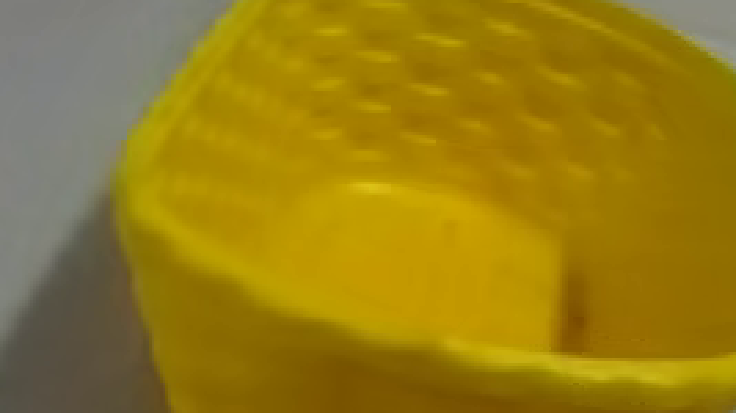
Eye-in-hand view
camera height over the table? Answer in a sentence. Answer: The lens's height over the table is 10.9 in.
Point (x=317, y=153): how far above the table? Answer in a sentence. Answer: Measured up from the table, point (x=317, y=153) is at 0.9 in.
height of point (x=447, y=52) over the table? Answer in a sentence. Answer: Relative to the table, the height of point (x=447, y=52) is 2.7 in.
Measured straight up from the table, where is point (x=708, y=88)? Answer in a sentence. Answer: Point (x=708, y=88) is 3.9 in above the table.
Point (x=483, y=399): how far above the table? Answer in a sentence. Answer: Measured up from the table, point (x=483, y=399) is at 3.9 in.
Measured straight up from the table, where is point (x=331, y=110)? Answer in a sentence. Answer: Point (x=331, y=110) is 1.5 in above the table.
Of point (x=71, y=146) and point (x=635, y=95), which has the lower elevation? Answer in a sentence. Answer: The one that's lower is point (x=71, y=146).
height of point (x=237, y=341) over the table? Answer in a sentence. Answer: Measured up from the table, point (x=237, y=341) is at 3.6 in.
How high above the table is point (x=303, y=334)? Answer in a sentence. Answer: Relative to the table, the height of point (x=303, y=334) is 4.2 in.
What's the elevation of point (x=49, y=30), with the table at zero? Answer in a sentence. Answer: Point (x=49, y=30) is 0.0 in above the table.
